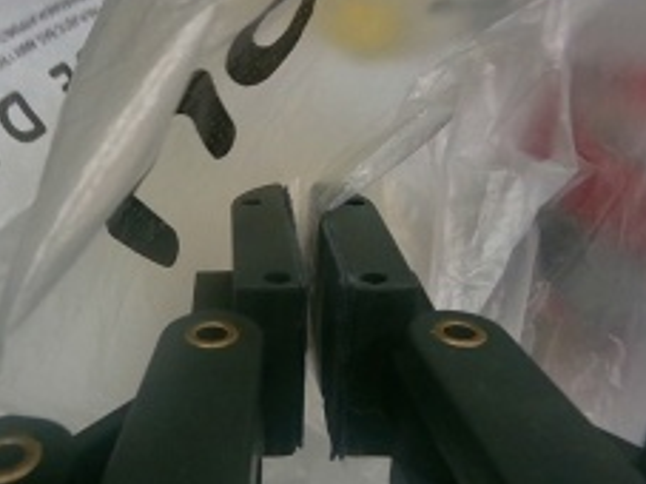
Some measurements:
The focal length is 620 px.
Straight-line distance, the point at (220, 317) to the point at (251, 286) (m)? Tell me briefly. Just about 0.007 metres.
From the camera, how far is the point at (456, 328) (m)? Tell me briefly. Its depth is about 0.081 metres.
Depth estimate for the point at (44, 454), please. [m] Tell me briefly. It's about 0.058 metres away.
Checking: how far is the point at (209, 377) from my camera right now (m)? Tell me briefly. 0.070 metres, roughly.
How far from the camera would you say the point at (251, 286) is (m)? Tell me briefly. 0.085 metres.
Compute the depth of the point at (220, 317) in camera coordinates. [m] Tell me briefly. Looks like 0.081 metres.
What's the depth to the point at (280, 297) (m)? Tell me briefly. Somewhere near 0.086 metres.
